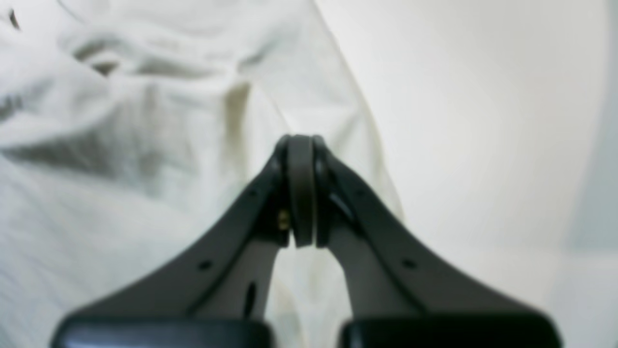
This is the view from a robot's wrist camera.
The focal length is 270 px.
What is the Euclidean distance between the spot at (60,294) and the spot at (437,270)?
Options: 155 mm | 269 mm
269 mm

What's the z-distance of the spot at (173,293) from the camera?
Options: 14 mm | 55 mm | 27 mm
55 mm

Looking at this photo, would you say the spot at (537,295) is nearer to the camera than the spot at (437,270)?
Options: Yes | No
No

From where this photo was taken, how far away is the spot at (378,69)?
Options: 807 mm | 200 mm | 402 mm
200 mm

